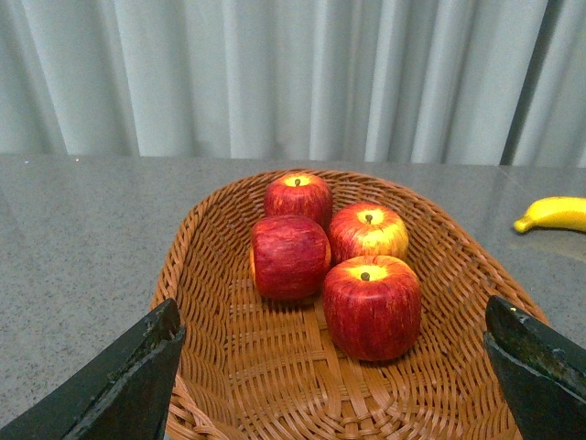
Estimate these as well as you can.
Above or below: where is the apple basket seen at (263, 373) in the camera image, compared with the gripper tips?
below
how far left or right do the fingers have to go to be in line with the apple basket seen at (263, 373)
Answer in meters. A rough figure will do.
0.03 m left
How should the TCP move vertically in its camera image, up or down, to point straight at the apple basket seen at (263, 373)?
down
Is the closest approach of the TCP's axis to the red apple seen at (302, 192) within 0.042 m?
no
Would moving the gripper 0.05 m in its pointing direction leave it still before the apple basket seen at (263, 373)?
yes
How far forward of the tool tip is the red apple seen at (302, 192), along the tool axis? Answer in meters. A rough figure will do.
0.23 m
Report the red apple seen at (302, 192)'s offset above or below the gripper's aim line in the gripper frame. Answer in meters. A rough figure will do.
0.07 m down
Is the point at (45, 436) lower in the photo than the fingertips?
yes
